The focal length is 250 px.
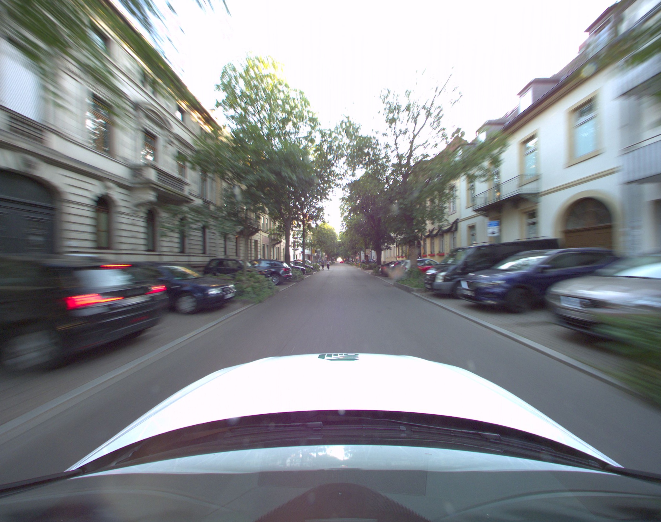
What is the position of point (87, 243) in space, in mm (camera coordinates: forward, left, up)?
(9631, 9631, 620)

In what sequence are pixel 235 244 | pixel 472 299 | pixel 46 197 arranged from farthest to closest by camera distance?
pixel 235 244 > pixel 46 197 > pixel 472 299

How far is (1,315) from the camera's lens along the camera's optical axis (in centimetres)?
498

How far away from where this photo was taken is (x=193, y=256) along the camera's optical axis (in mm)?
16525

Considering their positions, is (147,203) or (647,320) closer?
(647,320)

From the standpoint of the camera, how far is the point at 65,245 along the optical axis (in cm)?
883

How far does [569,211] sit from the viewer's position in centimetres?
1154

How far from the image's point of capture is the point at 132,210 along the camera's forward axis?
11.6 meters

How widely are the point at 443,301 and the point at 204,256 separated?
16.4m

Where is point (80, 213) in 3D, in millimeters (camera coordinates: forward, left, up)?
(9368, 9649, 1729)

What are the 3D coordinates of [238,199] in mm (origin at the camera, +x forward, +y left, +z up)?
(8471, 3327, 2032)

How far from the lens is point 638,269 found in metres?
4.28

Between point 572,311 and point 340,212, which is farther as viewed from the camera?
point 340,212

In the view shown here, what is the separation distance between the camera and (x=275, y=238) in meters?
34.7

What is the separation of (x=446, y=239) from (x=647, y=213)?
48.3ft

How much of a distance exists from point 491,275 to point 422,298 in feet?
11.3

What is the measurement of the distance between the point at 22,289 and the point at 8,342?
0.96m

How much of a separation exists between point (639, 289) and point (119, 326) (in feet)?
26.2

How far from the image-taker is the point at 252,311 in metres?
8.04

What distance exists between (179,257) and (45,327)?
1312cm

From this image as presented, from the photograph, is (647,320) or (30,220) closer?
(647,320)

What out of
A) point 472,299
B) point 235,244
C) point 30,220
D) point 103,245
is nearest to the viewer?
point 472,299

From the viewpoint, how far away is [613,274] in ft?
14.9
